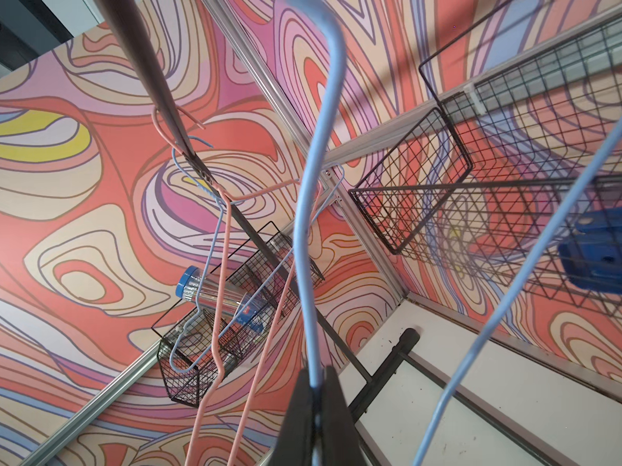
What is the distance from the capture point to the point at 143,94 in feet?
1.899

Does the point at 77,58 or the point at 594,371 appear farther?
the point at 77,58

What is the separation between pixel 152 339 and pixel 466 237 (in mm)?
711

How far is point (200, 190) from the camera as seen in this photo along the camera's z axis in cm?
63.1

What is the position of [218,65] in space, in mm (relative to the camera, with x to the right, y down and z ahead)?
(-216, -370, 624)

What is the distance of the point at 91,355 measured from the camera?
23.42 inches

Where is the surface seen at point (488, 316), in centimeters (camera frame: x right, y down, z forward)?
(38.4, 16.7, 54.7)

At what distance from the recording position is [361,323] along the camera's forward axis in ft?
2.655

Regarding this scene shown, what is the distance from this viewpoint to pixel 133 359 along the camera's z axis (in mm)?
620

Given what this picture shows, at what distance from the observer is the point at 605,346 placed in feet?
1.188

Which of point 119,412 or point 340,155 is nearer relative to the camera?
point 340,155

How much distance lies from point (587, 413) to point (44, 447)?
3.253 feet

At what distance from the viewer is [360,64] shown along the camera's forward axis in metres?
0.419

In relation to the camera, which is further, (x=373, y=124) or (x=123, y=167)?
(x=123, y=167)

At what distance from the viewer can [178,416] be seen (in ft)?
2.178

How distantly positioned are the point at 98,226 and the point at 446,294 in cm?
80.9

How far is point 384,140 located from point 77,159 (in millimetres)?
612

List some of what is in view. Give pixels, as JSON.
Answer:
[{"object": "pale blue hanger", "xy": [304, 204]}]
